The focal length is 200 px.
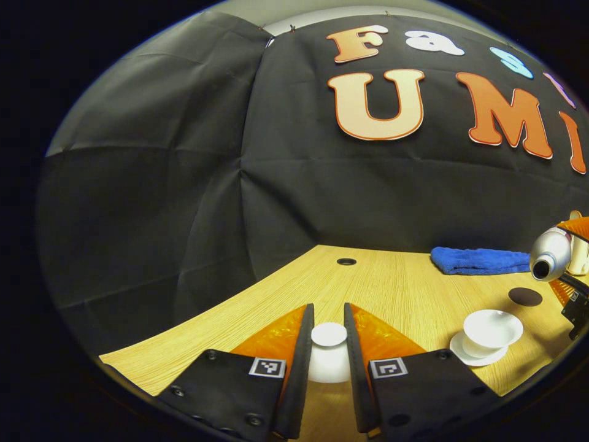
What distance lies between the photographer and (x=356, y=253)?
62.5 cm

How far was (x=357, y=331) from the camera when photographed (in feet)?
0.307

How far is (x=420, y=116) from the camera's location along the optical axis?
425 mm

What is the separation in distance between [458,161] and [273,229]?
0.689m

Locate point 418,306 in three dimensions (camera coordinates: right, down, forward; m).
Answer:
(0.221, 0.180, 0.277)

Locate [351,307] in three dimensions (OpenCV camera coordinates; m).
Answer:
(0.040, 0.073, 0.127)

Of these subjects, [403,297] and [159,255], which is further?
[159,255]

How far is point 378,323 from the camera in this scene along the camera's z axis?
0.329 ft

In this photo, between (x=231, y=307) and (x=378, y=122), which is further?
(x=378, y=122)

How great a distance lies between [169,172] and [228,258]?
1.244ft

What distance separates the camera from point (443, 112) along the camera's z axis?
379 mm

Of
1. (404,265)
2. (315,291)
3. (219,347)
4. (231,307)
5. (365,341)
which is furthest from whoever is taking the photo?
(404,265)

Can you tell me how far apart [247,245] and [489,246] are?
890mm

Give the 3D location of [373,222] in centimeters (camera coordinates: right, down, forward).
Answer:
(26.1, 0.5, 61.1)

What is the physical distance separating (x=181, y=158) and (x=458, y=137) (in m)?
0.803

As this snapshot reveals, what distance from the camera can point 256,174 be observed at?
68.3 centimetres

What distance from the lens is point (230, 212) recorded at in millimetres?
657

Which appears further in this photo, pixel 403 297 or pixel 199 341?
pixel 403 297

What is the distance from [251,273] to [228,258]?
0.154 meters

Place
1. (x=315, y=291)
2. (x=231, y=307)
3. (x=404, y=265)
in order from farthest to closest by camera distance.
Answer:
(x=404, y=265)
(x=315, y=291)
(x=231, y=307)

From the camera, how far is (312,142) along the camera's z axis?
2.075 feet

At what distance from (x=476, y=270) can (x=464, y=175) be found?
12.69 inches

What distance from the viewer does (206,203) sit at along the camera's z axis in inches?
22.05
